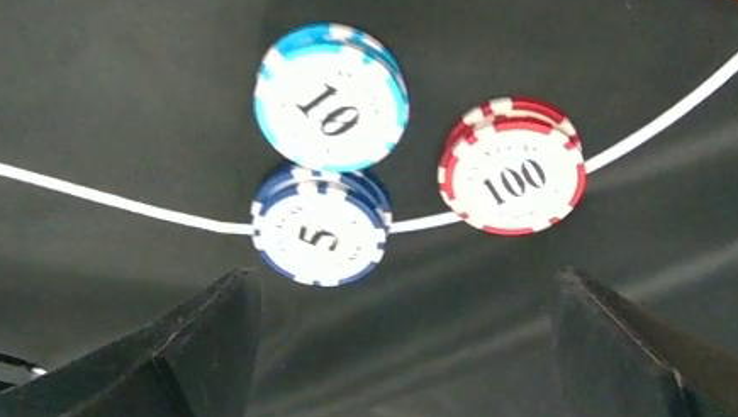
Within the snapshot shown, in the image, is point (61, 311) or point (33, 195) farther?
point (61, 311)

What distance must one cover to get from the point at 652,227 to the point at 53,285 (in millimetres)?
202

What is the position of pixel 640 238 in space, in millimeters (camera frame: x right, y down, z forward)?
(86, 9, 229)

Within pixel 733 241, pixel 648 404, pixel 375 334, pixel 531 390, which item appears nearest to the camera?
pixel 648 404

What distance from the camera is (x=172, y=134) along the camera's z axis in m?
0.219

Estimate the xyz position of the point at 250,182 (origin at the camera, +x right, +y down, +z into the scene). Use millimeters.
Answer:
(-36, -8, 228)

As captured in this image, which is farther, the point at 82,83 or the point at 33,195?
the point at 33,195

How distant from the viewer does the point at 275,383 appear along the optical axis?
269 millimetres

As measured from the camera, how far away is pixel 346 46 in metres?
0.187

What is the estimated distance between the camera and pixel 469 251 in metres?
0.239

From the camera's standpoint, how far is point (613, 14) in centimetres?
18.5

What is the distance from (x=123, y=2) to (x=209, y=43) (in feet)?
0.078

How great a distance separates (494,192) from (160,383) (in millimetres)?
134

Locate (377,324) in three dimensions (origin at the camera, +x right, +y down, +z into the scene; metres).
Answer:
(0.003, 0.040, 0.256)

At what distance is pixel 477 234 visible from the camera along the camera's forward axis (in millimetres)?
234

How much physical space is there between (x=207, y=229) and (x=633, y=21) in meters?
0.144

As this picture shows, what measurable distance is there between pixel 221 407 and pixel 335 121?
0.098 metres

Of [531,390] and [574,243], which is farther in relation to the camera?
[531,390]

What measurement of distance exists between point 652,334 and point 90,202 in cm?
18.9

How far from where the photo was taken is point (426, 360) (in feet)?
0.862

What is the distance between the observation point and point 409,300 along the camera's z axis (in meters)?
0.251

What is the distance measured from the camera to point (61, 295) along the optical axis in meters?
0.264

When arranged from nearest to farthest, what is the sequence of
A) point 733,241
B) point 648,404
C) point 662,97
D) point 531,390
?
point 648,404 → point 662,97 → point 733,241 → point 531,390
